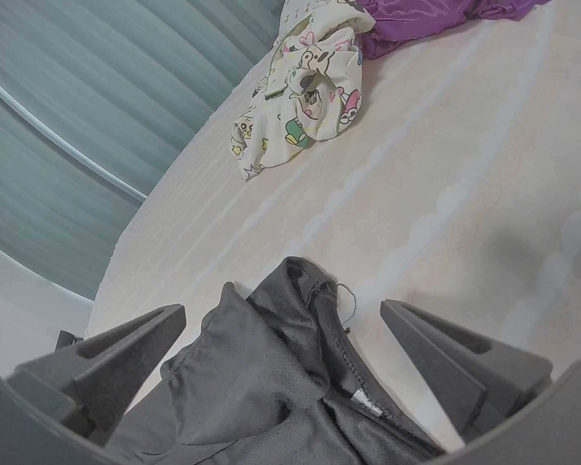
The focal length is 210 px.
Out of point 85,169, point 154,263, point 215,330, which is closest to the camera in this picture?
point 215,330

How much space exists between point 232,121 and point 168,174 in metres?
0.58

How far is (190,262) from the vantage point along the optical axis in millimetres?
319

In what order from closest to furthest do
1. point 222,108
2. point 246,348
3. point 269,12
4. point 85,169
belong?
point 246,348 < point 222,108 < point 269,12 < point 85,169

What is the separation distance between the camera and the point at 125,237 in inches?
41.07

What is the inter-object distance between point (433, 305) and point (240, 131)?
0.32 metres

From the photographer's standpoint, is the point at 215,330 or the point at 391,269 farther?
the point at 215,330

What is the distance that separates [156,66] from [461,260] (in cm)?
162.9

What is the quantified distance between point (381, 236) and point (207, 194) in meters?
0.36

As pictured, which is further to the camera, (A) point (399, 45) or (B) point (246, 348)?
(A) point (399, 45)

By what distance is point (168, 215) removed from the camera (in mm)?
560

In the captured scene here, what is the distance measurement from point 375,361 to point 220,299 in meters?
0.15

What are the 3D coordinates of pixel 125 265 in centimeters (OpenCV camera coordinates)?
(-61.6, 14.4, 68.6)

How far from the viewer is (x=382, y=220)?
0.15 metres

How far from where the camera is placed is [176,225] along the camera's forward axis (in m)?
0.46

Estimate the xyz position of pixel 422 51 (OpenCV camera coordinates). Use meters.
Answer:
(0.174, -0.220, 0.189)

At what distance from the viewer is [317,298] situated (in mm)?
149

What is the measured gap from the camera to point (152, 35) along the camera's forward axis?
81.1 cm

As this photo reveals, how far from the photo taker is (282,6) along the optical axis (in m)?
0.93

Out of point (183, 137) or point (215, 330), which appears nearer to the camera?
point (215, 330)

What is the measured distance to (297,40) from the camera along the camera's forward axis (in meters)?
0.20

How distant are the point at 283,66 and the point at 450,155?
0.900 feet

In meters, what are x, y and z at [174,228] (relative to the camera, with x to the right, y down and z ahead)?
(-0.262, -0.003, 0.452)
